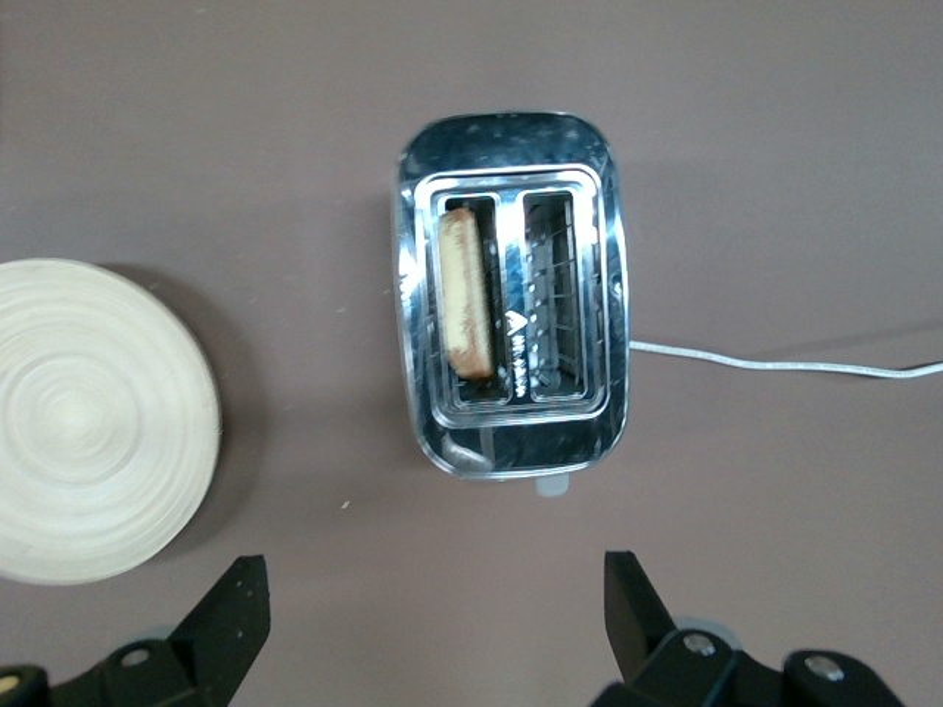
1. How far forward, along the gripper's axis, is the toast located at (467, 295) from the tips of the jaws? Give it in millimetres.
218 millimetres
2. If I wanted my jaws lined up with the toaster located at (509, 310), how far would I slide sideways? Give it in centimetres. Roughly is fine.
4 centimetres right
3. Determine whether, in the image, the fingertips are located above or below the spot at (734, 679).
Above
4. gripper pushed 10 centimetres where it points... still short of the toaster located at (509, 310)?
Yep
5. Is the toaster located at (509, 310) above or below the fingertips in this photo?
Above
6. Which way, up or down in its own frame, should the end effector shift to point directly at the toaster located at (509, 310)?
Up
